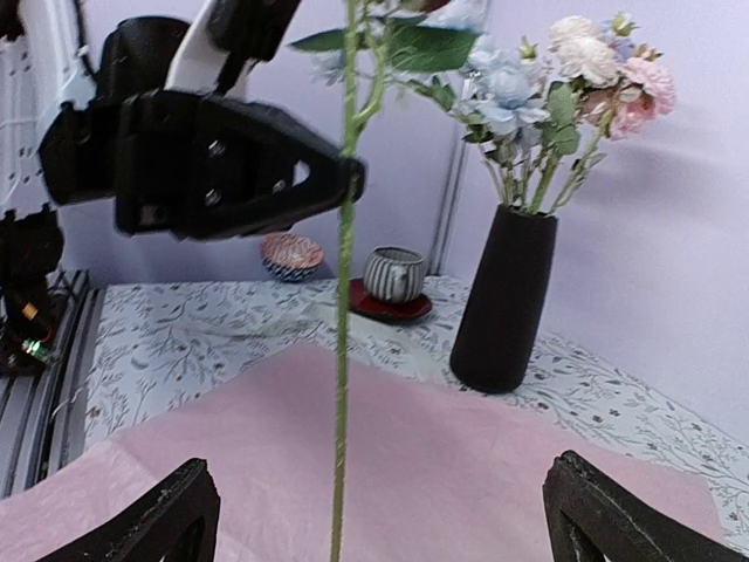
Operator: If the black vase were pushed directly away from the centre of the photo, which way would it move in the image, left or right?
Robot: Right
Operator: Is the black vase's pixel x-coordinate less than half the image width?
Robot: No
